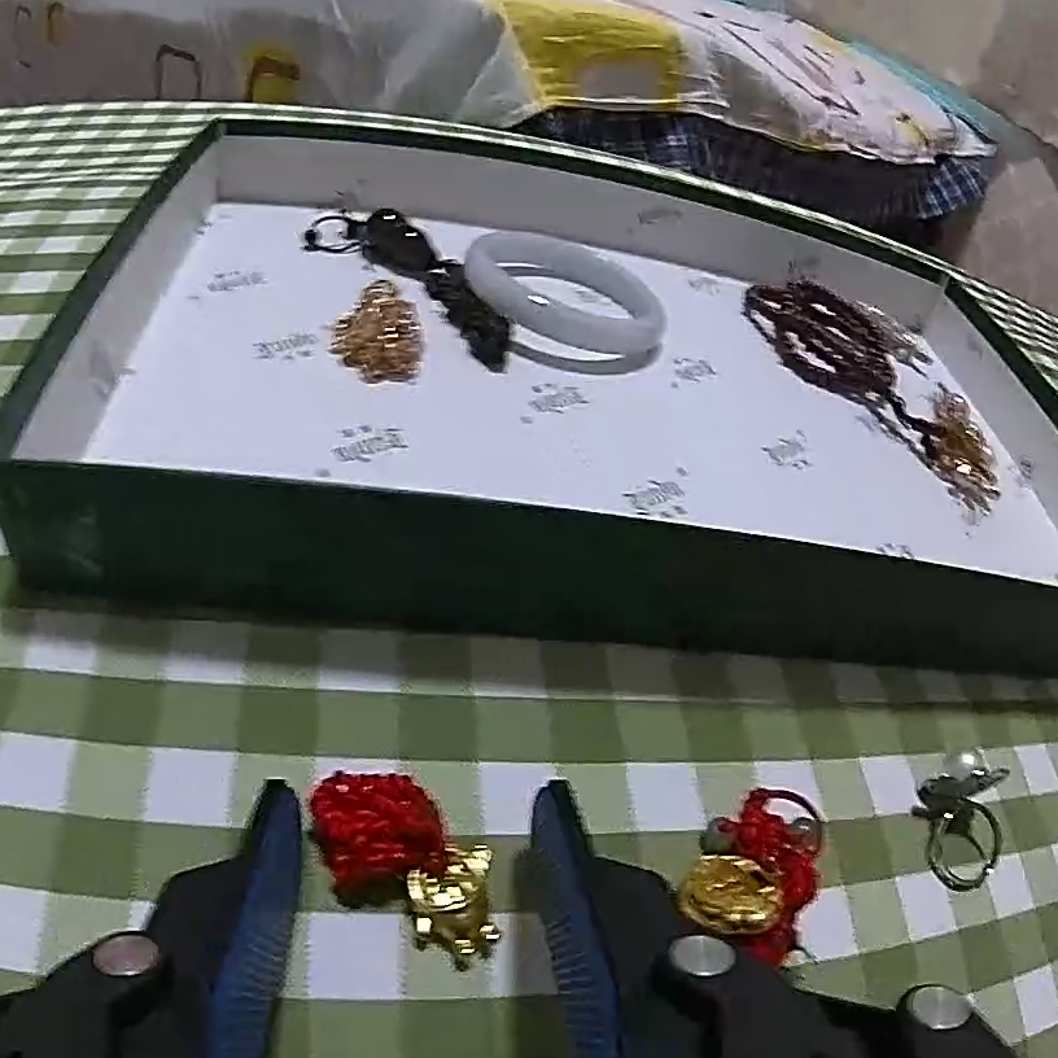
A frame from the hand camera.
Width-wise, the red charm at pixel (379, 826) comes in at 1.9 cm.
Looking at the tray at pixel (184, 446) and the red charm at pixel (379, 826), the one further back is the tray.
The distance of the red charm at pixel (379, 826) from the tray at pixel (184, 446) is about 10.8 cm.
